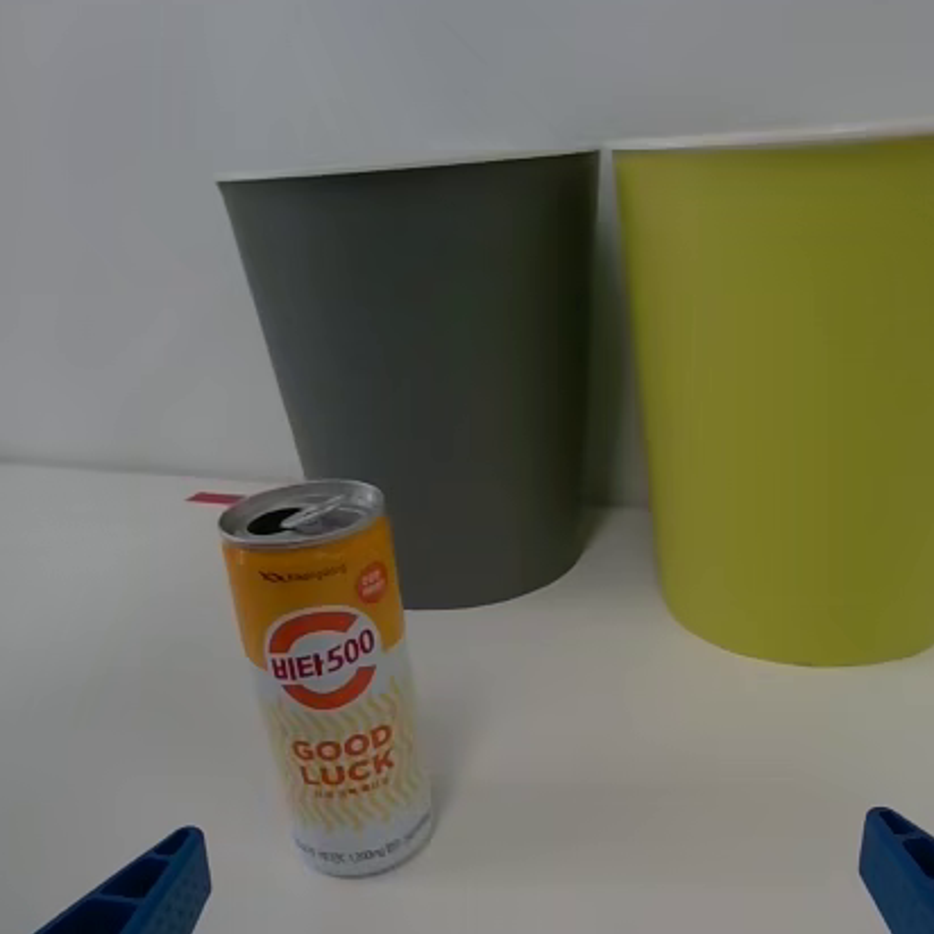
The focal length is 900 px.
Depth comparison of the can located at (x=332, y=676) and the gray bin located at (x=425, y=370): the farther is the gray bin.
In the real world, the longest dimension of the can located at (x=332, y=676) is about 140 millimetres.
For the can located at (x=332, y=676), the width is 48 millimetres.
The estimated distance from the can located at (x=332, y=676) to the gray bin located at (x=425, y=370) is 200 millimetres.
